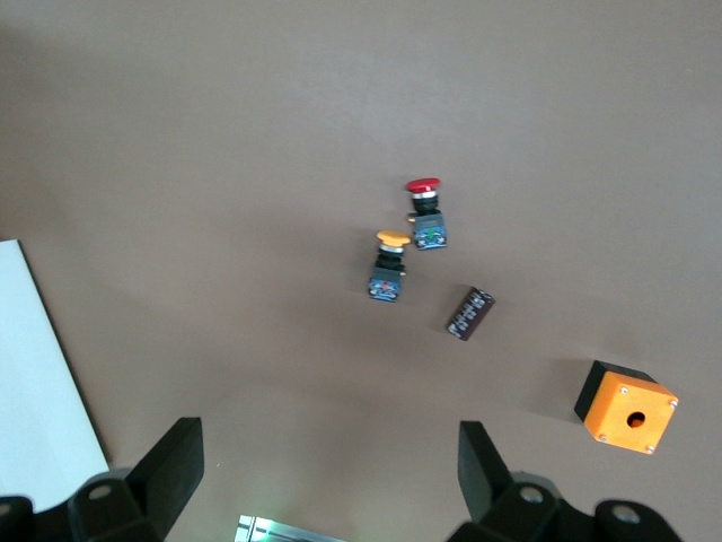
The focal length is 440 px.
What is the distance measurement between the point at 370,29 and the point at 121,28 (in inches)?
11.07

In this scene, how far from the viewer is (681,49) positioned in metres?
0.464

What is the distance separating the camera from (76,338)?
588 mm

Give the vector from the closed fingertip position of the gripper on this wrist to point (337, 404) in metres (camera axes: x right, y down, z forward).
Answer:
(-0.024, 0.119, 0.429)

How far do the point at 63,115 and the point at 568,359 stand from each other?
0.690 m

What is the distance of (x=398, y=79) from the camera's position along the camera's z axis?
0.486 metres

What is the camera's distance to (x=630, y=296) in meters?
0.535

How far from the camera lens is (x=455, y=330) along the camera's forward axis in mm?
532

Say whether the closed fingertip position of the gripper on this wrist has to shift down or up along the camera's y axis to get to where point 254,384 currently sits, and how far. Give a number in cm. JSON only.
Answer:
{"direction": "down", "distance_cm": 9.2}

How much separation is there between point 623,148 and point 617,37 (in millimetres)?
117

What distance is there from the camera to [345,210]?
20.71 inches

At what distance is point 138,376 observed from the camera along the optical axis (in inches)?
23.52

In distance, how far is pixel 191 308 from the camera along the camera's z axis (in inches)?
22.38

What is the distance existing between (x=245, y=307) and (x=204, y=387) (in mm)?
134

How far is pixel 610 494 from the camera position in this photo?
1.991 ft

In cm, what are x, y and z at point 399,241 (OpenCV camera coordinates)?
(4.1, -3.6, 50.1)

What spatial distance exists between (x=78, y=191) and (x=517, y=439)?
65.5 centimetres

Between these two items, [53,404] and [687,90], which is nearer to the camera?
[687,90]

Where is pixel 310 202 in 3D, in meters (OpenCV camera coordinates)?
(-0.064, -0.084, 0.526)

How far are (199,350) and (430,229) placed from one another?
1.129 feet

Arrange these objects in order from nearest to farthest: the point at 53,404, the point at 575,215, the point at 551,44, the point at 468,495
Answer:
the point at 468,495 < the point at 551,44 < the point at 575,215 < the point at 53,404

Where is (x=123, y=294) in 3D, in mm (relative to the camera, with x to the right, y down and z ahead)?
(-315, 28, 568)

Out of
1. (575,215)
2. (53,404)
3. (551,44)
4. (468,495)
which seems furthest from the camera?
(53,404)

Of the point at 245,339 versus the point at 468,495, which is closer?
the point at 468,495

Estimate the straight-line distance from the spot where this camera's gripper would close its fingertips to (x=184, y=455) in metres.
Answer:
0.053

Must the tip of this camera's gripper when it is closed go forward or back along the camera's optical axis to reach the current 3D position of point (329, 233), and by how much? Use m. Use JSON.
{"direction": "forward", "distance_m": 0.370}
